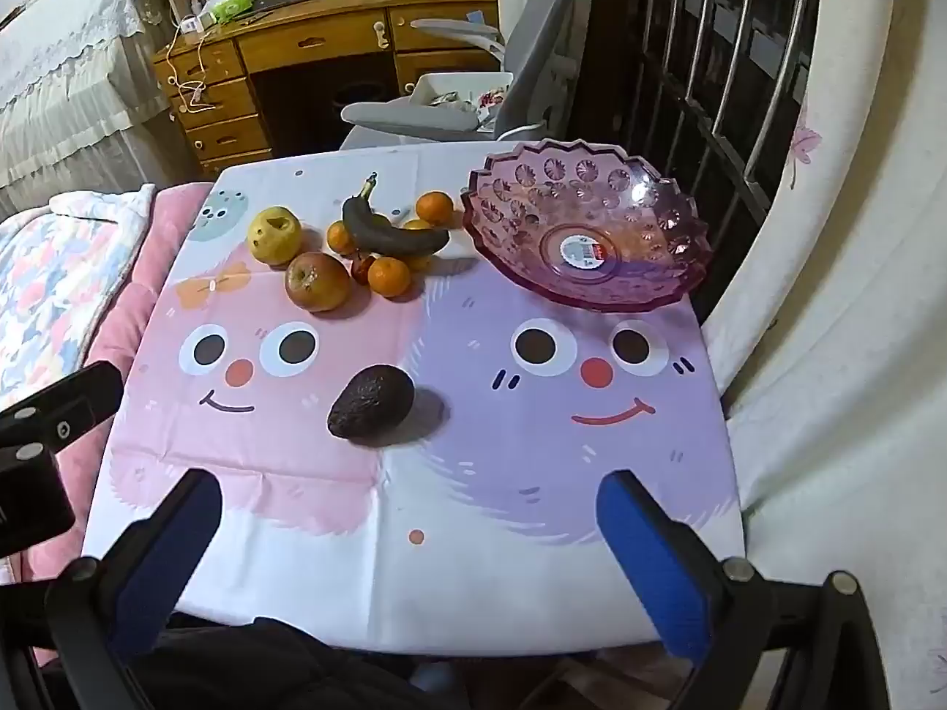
Q1. If a horizontal line swept up the image from its bottom edge, which would it touch first, the dark avocado or the yellow pear-like fruit near <274, 233>? Format: JSON
A1. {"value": "the dark avocado"}

Q2. With a dark bar growing down from the image's top, would the red apple stay uncovered longer than the dark avocado? Format: JSON
A2. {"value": "no"}

Q3. With col = 1 - int(2 * x / width), which index would the yellow pear-like fruit near <274, 233> get, column 1 or column 0? Format: JSON
A3. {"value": "column 1"}

Q4. Which way should the red apple slide to reach the farther side edge of the photo, left or right? Format: JSON
A4. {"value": "right"}

